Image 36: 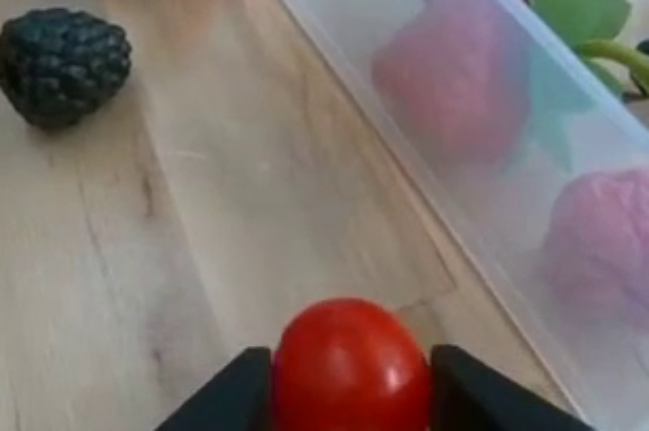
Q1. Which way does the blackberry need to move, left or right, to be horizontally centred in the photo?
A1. right

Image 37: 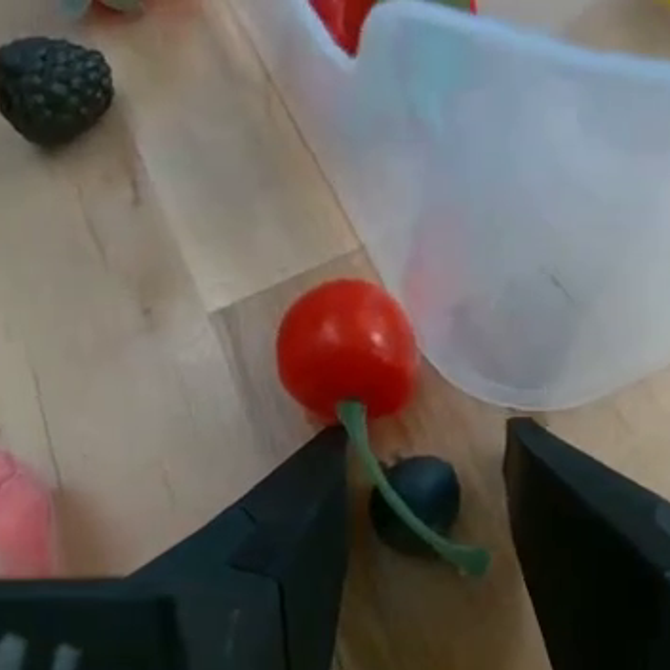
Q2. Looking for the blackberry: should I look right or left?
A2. left

